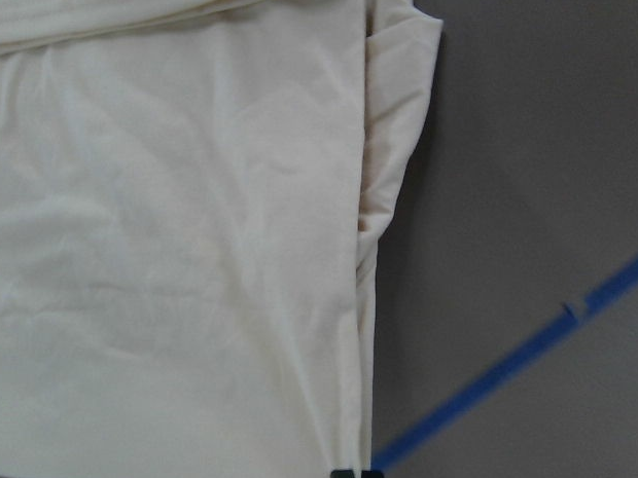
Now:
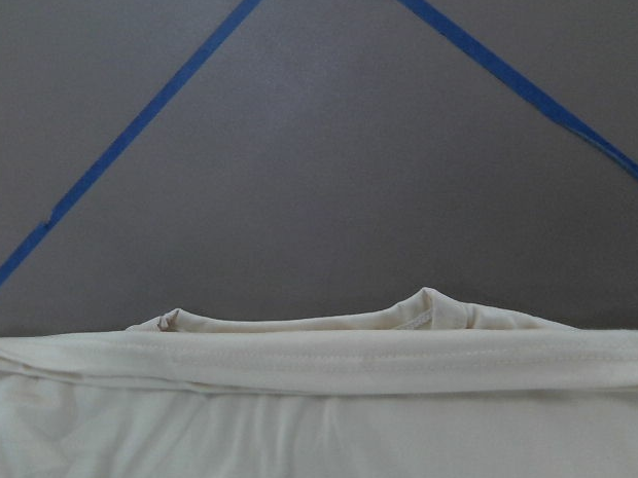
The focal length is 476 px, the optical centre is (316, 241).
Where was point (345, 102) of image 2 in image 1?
out of view
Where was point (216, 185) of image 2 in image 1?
out of view
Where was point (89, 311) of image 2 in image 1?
out of view
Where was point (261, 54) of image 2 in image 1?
out of view
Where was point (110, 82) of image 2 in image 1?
out of view
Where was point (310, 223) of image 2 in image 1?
out of view
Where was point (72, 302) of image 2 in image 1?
out of view
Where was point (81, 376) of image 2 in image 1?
out of view
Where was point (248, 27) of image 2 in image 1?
out of view
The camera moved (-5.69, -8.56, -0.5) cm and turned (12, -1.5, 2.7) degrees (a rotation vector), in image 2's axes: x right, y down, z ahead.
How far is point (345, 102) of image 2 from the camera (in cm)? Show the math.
In image 1: out of view, so can't triangulate
Depth by eye ≈ 28.8 cm
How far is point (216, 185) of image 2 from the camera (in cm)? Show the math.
In image 1: out of view, so can't triangulate
Depth by eye ≈ 29.8 cm
